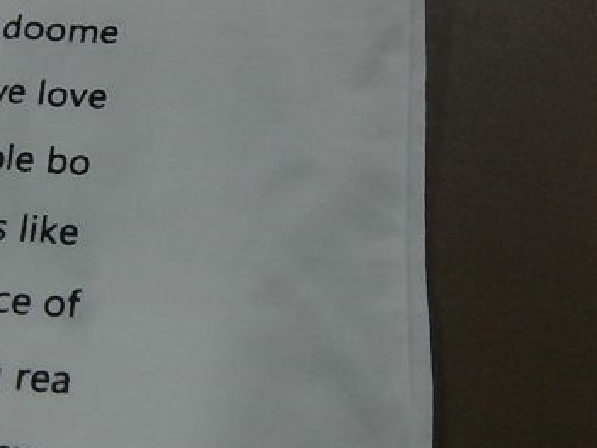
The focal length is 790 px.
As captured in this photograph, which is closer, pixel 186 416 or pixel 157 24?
pixel 186 416

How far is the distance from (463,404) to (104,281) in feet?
0.366

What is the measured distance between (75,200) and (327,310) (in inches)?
3.37

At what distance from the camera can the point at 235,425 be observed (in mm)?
232

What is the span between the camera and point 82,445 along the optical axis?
0.760ft

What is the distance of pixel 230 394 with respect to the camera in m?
0.234

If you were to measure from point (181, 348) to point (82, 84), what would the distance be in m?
0.091

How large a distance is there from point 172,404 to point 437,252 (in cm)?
9.1

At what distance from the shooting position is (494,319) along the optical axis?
23.7 cm

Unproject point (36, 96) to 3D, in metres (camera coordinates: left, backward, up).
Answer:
(0.086, -0.250, 0.042)

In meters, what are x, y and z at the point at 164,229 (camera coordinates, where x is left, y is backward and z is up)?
(0.042, -0.242, -0.002)

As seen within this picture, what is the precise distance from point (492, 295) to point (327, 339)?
0.050 m

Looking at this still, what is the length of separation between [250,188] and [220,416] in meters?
0.068

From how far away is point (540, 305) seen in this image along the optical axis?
23.7 centimetres

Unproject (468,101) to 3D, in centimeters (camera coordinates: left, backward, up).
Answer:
(-5.3, -24.9, 3.8)

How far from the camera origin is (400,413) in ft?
0.762

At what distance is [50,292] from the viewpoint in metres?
0.239

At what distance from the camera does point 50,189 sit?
245 millimetres

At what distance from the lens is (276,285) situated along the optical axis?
9.40 inches
